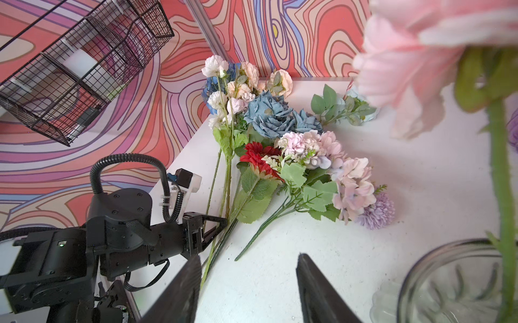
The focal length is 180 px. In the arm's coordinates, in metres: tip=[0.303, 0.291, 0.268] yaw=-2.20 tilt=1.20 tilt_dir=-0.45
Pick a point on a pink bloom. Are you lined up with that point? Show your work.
Pink bloom: at (406, 70)
Where the gripper would land if lowered straight down: (319, 301)
Offset right in the image ≈ 0.079 m
Offset up in the image ≈ 0.034 m
Image right, in the arm's axes = (cos(yaw), sin(yaw)) = (cos(-2.20), sin(-2.20)) = (-0.589, -0.808)
Image up, in the arm's axes = (-sin(yaw), cos(yaw)) = (0.808, -0.589)
Move = offset right · image right + offset up · image up = 0.079 · (-0.589, -0.808) + 0.034 · (0.808, -0.589) = (-0.019, -0.084) m
New position = tip + move = (0.303, 0.291) + (-0.019, -0.084) = (0.284, 0.207) m
Length of the move = √((-0.019)² + (-0.084)²) = 0.086 m
Lined up (within 0.02 m)? 0.086 ≥ 0.02, so no
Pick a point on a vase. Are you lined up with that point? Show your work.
Vase: at (448, 282)
Where the gripper would land if lowered straight down: (319, 301)
Offset right in the image ≈ 0.096 m
Offset up in the image ≈ -0.007 m, after correcting for the viewing angle (in raw pixels, the point is above the landing spot)
Image right, in the arm's axes = (cos(yaw), sin(yaw)) = (cos(-2.20), sin(-2.20)) = (-0.589, -0.808)
Image up, in the arm's axes = (-sin(yaw), cos(yaw)) = (0.808, -0.589)
Move = offset right · image right + offset up · image up = 0.096 · (-0.589, -0.808) + (-0.007) · (0.808, -0.589) = (-0.062, -0.073) m
New position = tip + move = (0.303, 0.291) + (-0.062, -0.073) = (0.241, 0.218) m
Length of the move = √((-0.062)² + (-0.073)²) = 0.096 m
Lined up (within 0.02 m)? 0.096 ≥ 0.02, so no
